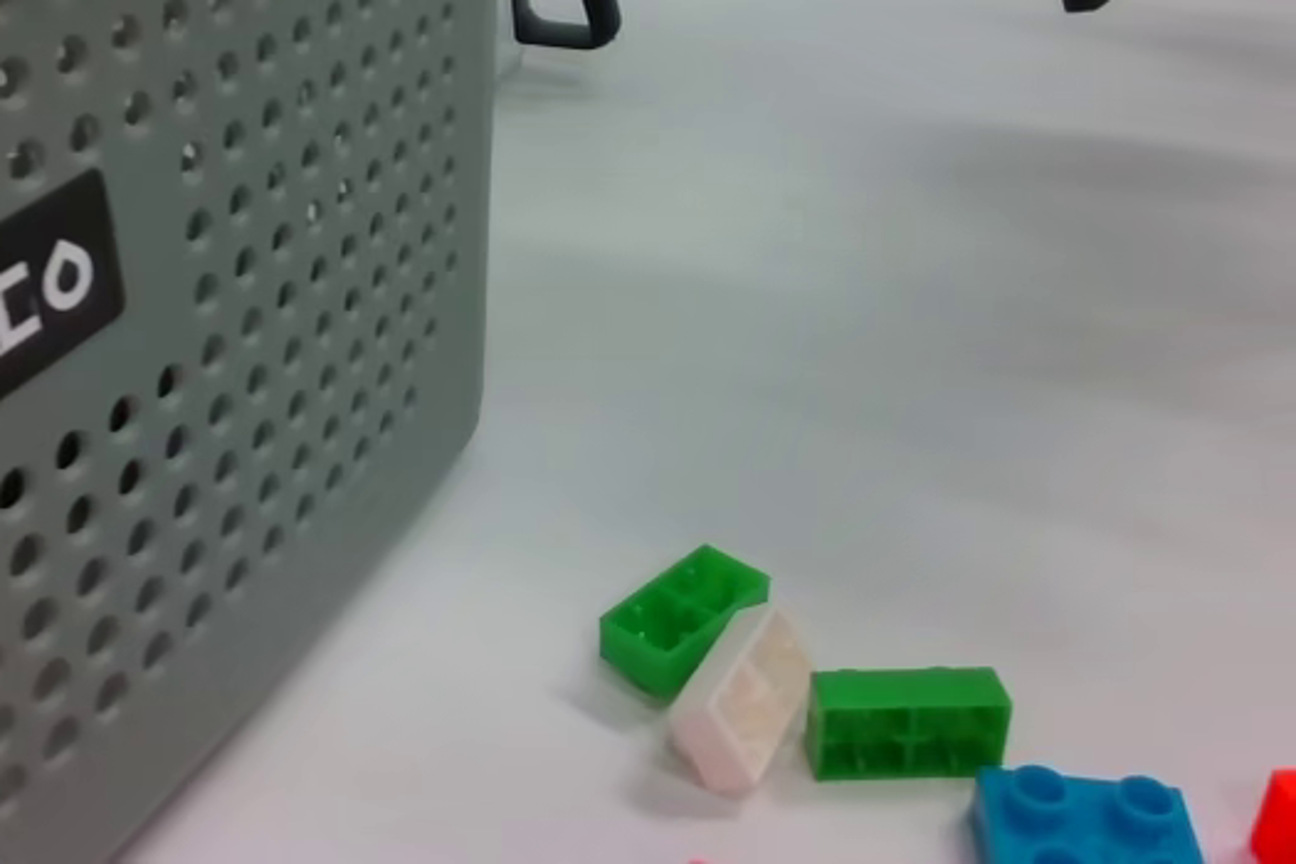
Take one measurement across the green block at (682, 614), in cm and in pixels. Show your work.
True size ≈ 1.7 cm
Edge pixels: (648, 582), (713, 643)
Size in the image = √((713 − 648)² + (643 − 582)²) = 89 px
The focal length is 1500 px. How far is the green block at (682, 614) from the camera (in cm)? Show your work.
Distance = focal length × true size / size in the image = 1500 × 1.7 / 89 = 28.7 cm
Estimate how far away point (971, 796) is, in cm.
25.2
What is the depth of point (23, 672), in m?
0.20
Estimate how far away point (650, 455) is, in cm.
34.5
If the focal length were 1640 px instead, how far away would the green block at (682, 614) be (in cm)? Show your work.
Distance = focal length × true size / size in the image = 1640 × 1.7 / 89 = 31.3 cm
